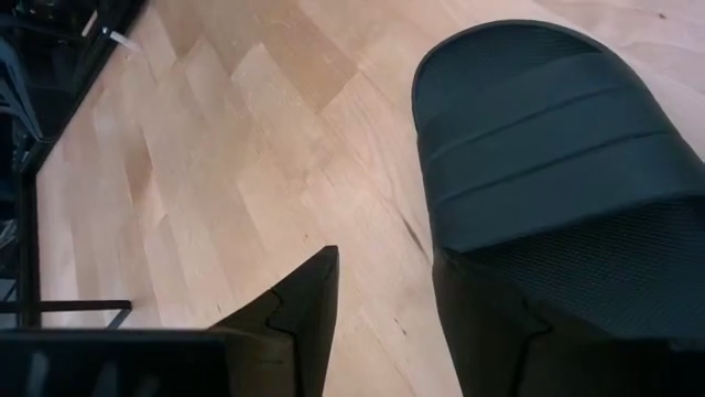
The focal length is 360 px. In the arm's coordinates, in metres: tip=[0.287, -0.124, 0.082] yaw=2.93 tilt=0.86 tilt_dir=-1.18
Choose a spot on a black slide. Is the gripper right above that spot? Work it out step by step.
Black slide: pixel (562, 165)
Where the gripper would land: (475, 288)
Offset right in the picture ~ 0.050 m
Offset up in the picture ~ 0.033 m
Picture right, in the arm's axes = (cos(yaw), sin(yaw)) = (cos(2.93), sin(2.93)) = (-0.978, 0.210)
Picture up, in the arm's axes = (-sin(yaw), cos(yaw)) = (-0.210, -0.978)
Move = offset right * picture right + offset up * picture up = 0.050 * (-0.978, 0.210) + 0.033 * (-0.210, -0.978) = (-0.056, -0.022) m
Target = tip + move = (0.287, -0.124) + (-0.056, -0.022) = (0.231, -0.146) m
Length of the move = sqrt((-0.056)**2 + (-0.022)**2) = 0.060 m
Lined up (within 0.02 m)? 0.060 >= 0.02, so no
